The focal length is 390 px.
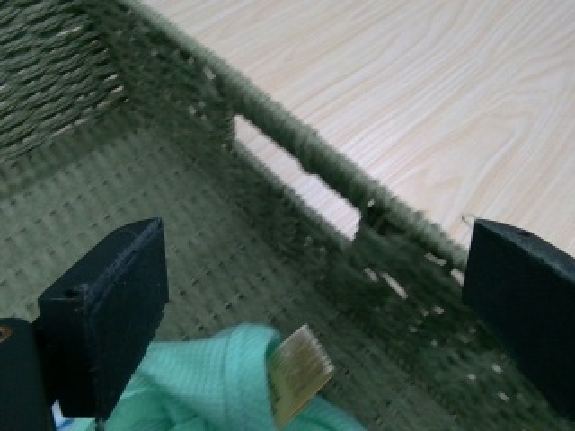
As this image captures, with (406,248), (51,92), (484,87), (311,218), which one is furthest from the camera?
(484,87)

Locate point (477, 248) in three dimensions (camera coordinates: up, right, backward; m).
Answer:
(-0.008, 0.045, -0.094)

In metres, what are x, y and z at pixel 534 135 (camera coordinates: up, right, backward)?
(0.064, 0.197, -0.311)

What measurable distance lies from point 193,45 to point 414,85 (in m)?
0.23

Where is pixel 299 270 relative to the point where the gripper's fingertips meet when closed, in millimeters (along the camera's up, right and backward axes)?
(-26, -1, -124)

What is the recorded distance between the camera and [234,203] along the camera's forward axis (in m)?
0.26

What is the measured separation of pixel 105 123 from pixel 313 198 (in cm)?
17.3

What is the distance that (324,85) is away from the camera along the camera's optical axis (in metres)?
0.34

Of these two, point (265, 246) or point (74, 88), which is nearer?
point (265, 246)

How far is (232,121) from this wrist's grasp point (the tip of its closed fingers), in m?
0.10

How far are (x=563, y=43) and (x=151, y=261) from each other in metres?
0.45

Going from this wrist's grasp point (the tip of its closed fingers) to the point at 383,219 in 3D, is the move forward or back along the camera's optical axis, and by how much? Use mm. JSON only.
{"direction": "forward", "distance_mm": 28}

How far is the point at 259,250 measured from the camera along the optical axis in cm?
24.6

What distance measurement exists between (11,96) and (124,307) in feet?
0.82

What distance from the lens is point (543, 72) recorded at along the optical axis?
0.35 metres

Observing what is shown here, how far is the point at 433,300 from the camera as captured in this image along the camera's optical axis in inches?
5.71

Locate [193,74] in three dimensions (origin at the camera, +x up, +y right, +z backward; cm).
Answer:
(6.7, -4.5, -18.4)

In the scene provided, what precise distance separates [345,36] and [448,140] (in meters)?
0.15

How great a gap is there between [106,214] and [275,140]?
0.511ft

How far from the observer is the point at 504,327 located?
0.08 meters

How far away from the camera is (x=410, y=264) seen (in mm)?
139

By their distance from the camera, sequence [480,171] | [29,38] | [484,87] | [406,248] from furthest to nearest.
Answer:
[484,87]
[480,171]
[29,38]
[406,248]

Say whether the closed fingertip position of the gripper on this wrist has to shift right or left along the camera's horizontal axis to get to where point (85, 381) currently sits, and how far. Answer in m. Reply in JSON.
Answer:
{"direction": "left", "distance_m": 0.043}

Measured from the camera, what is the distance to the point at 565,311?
0.227ft

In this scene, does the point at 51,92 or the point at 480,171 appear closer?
the point at 51,92

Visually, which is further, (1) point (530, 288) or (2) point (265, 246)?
(2) point (265, 246)

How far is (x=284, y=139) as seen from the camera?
0.492 ft
